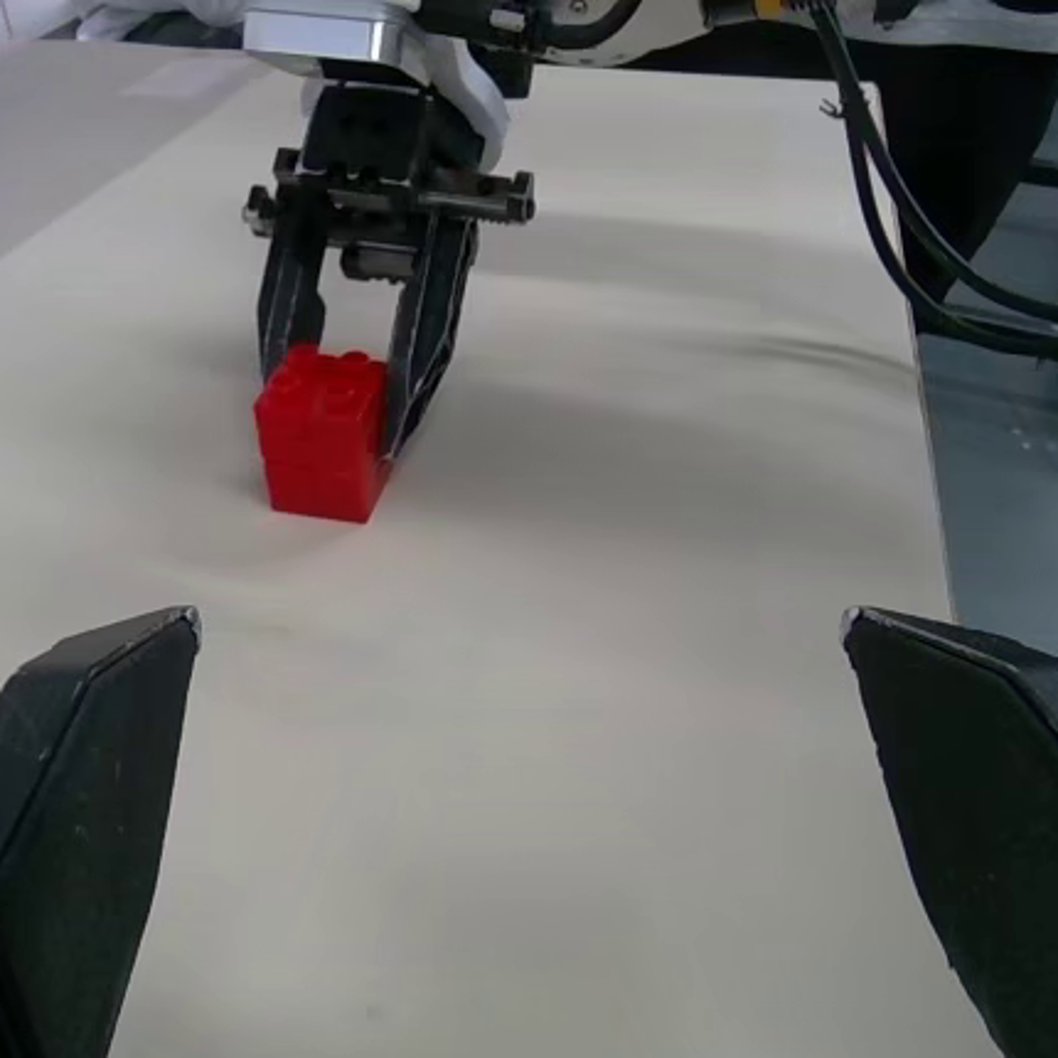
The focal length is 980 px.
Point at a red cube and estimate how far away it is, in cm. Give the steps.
Position in the image: (323, 436)
Edges: (318, 347), (323, 517)
Apparent size = √((323 - 318)² + (517 - 347)²) = 170 px
True size ≈ 5.0 cm
Depth = focal length · true size / apparent size = 980 · 5.0 / 170 = 28.8 cm
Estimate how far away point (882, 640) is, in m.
0.10
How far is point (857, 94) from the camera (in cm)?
32.1
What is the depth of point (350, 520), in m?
0.29
